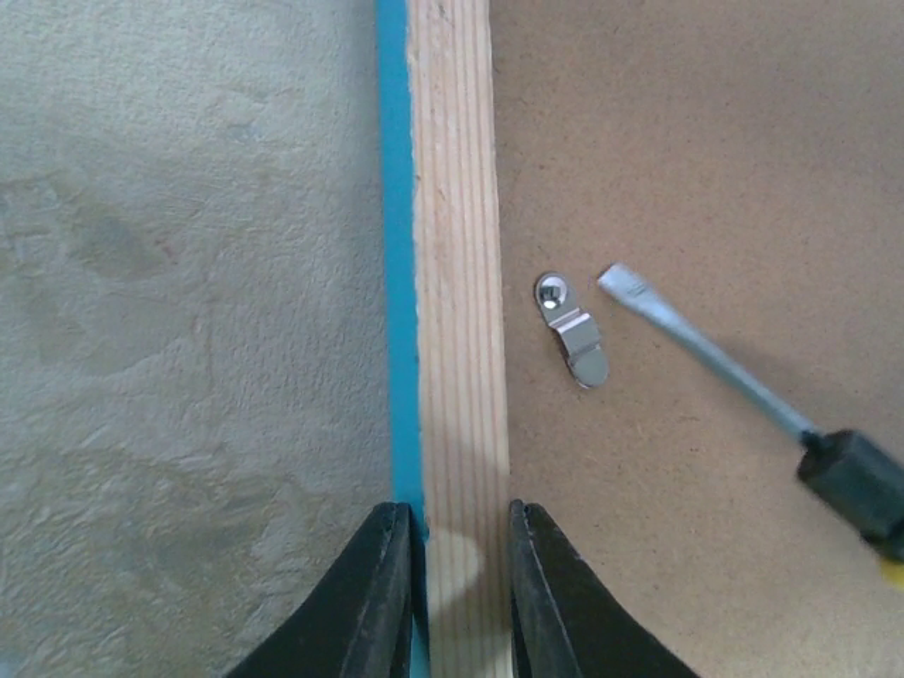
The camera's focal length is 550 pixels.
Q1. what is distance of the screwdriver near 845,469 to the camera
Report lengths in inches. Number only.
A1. 3

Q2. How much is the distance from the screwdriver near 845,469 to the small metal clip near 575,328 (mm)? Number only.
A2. 49

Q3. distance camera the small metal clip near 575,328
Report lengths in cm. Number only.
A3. 10

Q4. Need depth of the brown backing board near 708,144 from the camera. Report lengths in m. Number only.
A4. 0.12

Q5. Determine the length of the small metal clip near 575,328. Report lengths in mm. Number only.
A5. 24

